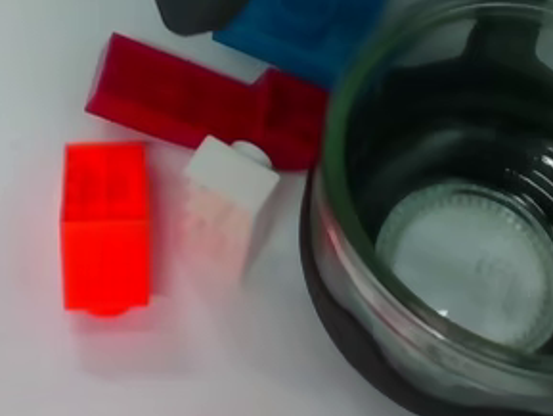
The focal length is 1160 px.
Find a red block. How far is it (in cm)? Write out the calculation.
Location: (104, 225)
Endpoints: (106, 144), (106, 315)
Size in the image = 315 - 144 = 171 px
Actual size ~ 3.4 cm
Depth = focal length * actual size / size in the image = 1160 * 3.4 / 171 = 23.1 cm
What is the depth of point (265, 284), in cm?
23.3
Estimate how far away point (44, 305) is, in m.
0.225
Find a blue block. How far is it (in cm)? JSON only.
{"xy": [320, 0], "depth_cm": 25.9}
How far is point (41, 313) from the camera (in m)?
0.224
